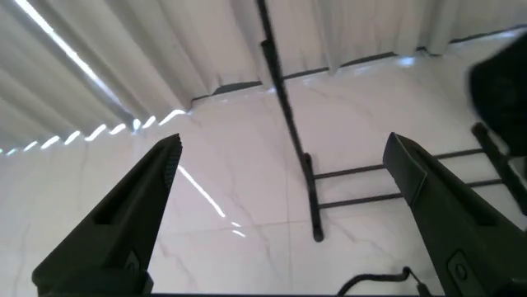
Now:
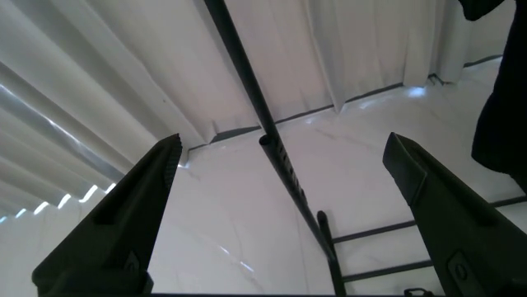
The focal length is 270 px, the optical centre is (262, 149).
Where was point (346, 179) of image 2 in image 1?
[333, 130]
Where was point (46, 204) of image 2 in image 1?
[56, 139]
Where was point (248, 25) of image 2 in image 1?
out of view
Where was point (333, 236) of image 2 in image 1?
[315, 173]
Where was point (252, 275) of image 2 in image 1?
[240, 203]
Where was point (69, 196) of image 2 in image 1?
[78, 133]
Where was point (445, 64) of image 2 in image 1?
[433, 39]
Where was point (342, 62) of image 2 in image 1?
[342, 27]
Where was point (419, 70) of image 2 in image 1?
[409, 42]
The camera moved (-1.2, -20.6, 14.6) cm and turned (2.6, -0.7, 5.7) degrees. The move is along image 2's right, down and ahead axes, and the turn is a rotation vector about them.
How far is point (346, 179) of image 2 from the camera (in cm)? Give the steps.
Same point in image 1: (333, 130)
Lens distortion: small
Corrected for the turn = (333, 130) rotated by (-2.6, 0.7, -5.7) degrees = (335, 135)
Shift in y = 135 - 179 = -44 px
Pixels from centre = 135 - 149 = -14 px
Depth = (focal length * move down - pixels from centre * move ahead) / shift = (270 * (-20.6) - (-14) * 14.6) / (-44) = (-5562 - (-204.4)) / (-44) = -5357.6 / (-44) = 121.8 cm
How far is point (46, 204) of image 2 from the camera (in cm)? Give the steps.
Same point in image 1: (56, 139)
Lens distortion: small
Corrected for the turn = (56, 139) rotated by (-2.6, 0.7, -5.7) degrees = (62, 171)
Shift in y = 171 - 204 = -33 px
Pixels from centre = 171 - 149 = 22 px
Depth = (focal length * move down - pixels from centre * move ahead) / shift = (270 * (-20.6) - 22 * 14.6) / (-33) = (-5562 - 321.2) / (-33) = -5883.2 / (-33) = 178.3 cm
